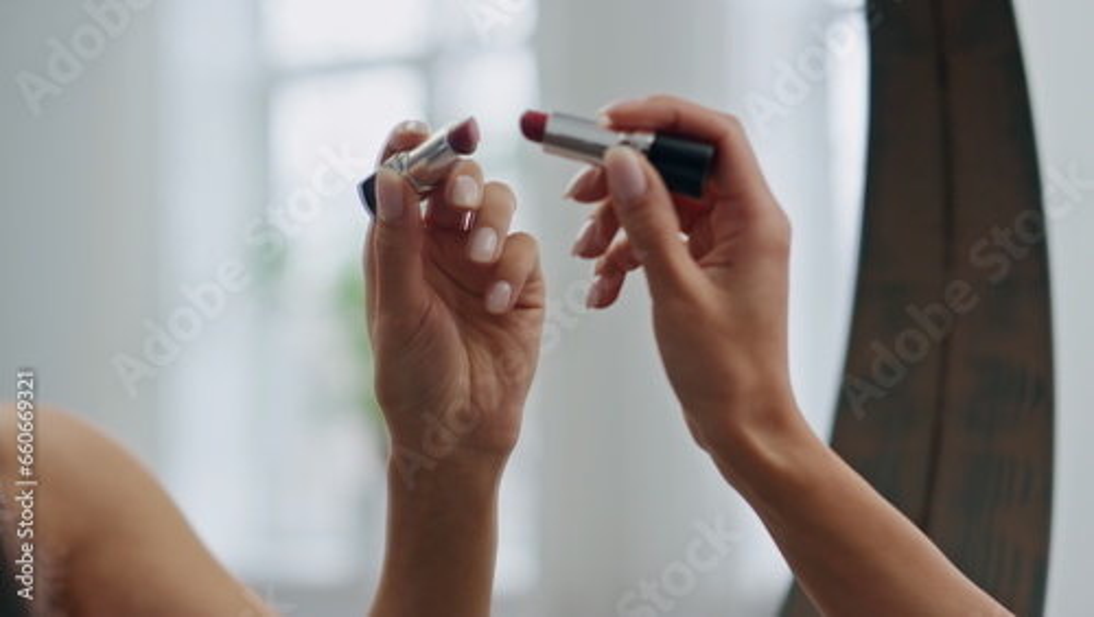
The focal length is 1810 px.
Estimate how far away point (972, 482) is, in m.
1.06
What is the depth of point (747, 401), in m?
0.70
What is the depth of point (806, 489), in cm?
71.0
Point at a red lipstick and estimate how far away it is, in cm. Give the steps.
Position in the image: (598, 141)
Opposite edges: (521, 123), (710, 169)
Apparent size = √((710 − 521)² + (169 − 123)²) = 195 px
Physical size ≈ 7.6 cm
Distance from the camera = focal length × physical size ÷ apparent size = 1810 × 7.6 ÷ 195 = 70.5 cm
